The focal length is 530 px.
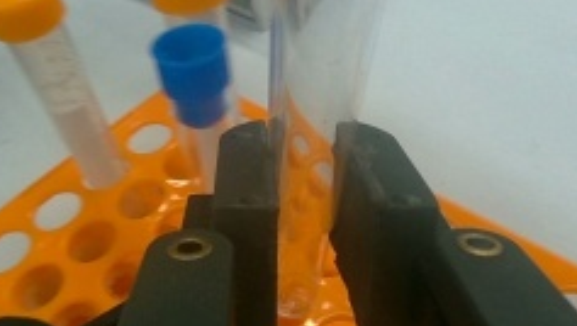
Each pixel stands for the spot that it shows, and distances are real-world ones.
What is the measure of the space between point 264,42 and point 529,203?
0.588 feet

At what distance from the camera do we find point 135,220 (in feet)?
0.62

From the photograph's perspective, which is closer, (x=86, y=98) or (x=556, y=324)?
(x=556, y=324)

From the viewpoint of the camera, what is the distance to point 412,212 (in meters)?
0.07

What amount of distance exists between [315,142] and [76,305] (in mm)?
121

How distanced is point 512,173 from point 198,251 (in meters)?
0.20

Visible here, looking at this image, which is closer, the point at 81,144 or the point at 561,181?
the point at 81,144

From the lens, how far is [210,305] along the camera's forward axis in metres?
0.06

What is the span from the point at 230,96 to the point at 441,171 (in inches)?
5.88

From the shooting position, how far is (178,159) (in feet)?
0.66

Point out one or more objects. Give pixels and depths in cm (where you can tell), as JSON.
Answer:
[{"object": "clear tube", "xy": [322, 64]}, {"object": "rack", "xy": [115, 246], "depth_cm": 17.3}]

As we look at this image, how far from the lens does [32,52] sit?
0.14m

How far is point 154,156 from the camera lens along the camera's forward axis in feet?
0.66

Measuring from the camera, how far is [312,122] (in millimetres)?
71

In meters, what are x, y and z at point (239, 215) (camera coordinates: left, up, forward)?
(0.007, -0.007, 0.075)

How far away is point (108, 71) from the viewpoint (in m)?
0.33

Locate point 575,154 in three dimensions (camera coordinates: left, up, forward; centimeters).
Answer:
(-12.8, 0.4, 24.1)

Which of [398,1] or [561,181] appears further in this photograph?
[398,1]
